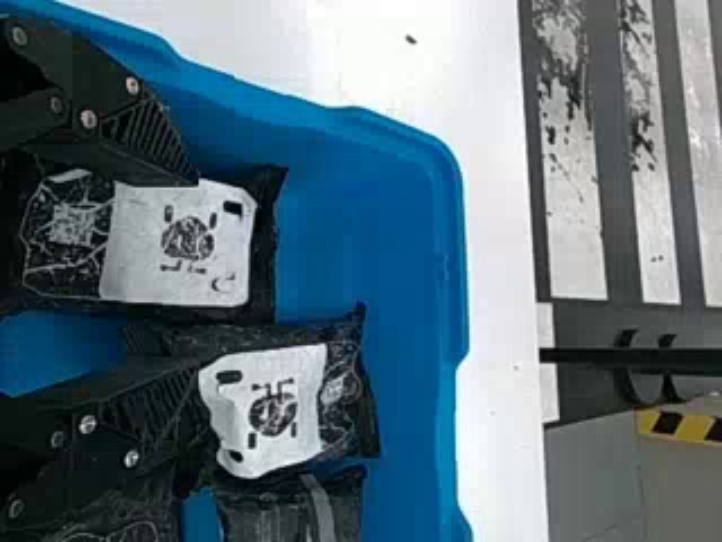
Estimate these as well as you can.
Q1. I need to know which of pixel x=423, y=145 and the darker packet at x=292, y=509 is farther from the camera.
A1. Pixel x=423, y=145.

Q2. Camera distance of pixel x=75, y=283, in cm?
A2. 18.2 cm.

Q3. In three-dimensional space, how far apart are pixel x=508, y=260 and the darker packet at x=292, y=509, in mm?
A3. 277 mm.

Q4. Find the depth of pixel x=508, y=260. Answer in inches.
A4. 16.4 in.

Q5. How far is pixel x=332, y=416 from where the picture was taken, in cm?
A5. 24.9 cm.

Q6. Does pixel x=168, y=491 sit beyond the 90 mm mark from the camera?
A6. Yes.

